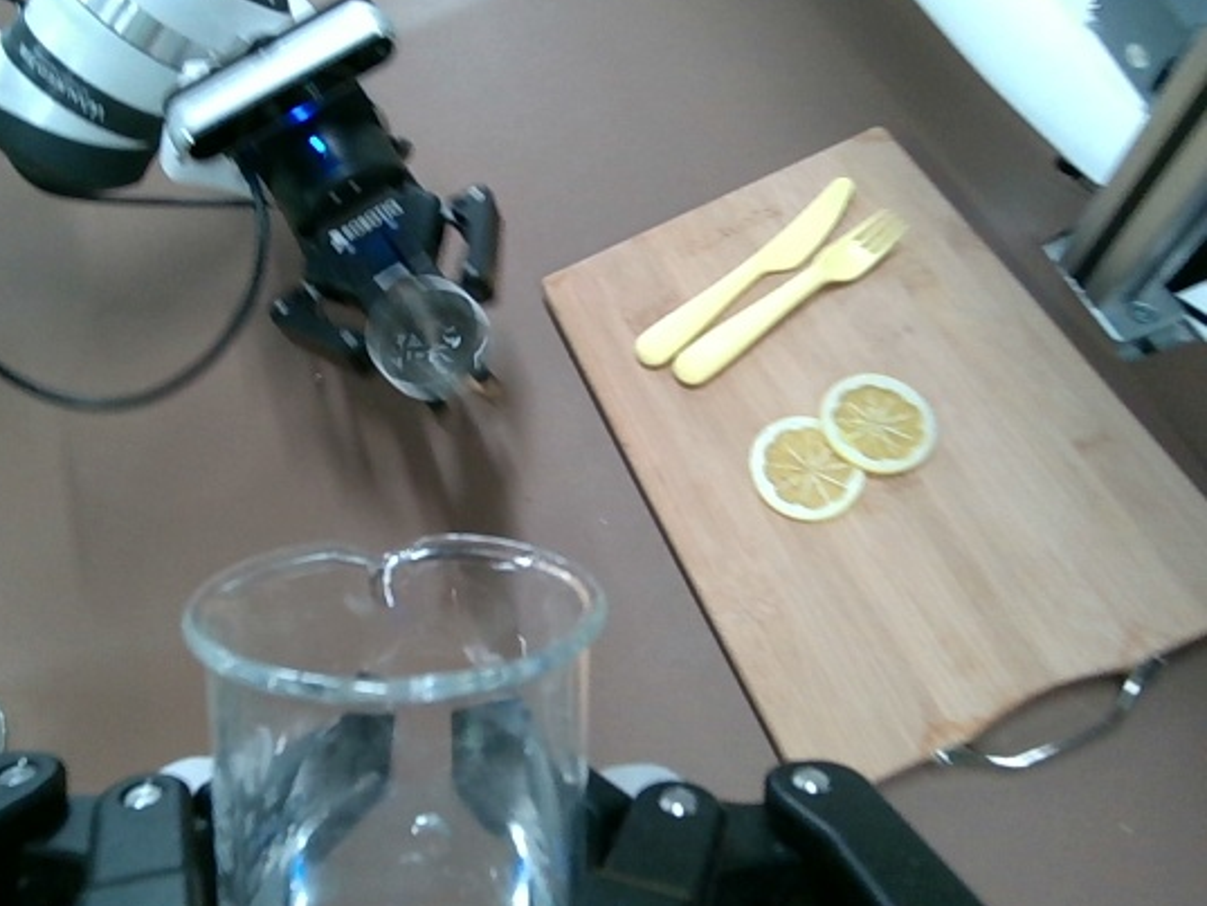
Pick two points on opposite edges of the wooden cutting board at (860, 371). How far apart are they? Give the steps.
Actual size ≈ 32.1 cm
Endpoints: (761, 179), (1029, 699)
Size in pixels = √((1029 - 761)² + (699 - 179)²) = 585 px
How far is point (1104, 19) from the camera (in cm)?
55.2
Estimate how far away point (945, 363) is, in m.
0.47
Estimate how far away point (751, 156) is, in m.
0.57
